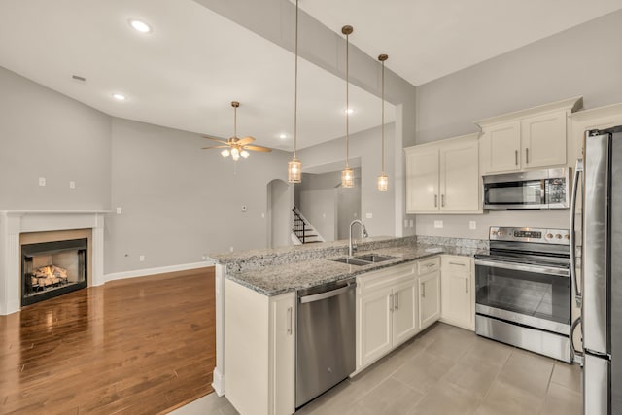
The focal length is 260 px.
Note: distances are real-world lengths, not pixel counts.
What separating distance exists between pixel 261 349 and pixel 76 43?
373 centimetres

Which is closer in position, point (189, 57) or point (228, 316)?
point (228, 316)

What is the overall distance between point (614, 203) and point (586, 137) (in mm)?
319

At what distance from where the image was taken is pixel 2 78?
3.54 m

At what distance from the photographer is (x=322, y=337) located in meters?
1.88

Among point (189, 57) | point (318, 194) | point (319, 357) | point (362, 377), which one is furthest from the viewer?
point (318, 194)

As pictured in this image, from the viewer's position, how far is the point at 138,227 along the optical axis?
543 cm

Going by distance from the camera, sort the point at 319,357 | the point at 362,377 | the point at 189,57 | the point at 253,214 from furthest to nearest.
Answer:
the point at 253,214
the point at 189,57
the point at 362,377
the point at 319,357

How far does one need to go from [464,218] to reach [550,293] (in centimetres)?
130

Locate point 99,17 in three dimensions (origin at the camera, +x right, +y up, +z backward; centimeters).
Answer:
(-200, 180, -249)

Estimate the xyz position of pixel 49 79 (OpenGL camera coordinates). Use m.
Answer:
(-3.77, 1.85, -3.78)

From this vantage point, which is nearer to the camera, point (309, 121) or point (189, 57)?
point (189, 57)

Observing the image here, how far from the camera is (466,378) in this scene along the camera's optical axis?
220 centimetres

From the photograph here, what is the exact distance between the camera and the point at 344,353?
2.04 m

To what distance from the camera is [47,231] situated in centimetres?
417

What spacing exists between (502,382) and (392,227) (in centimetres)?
354

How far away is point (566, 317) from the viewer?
2377 millimetres

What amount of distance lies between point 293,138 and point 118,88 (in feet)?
11.6

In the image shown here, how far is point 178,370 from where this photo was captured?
2.32 meters

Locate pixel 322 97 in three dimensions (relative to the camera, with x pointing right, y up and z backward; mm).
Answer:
(177, 1734, -4148)

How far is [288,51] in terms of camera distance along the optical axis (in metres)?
2.90

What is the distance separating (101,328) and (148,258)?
8.65 feet

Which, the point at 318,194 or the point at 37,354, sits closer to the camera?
the point at 37,354
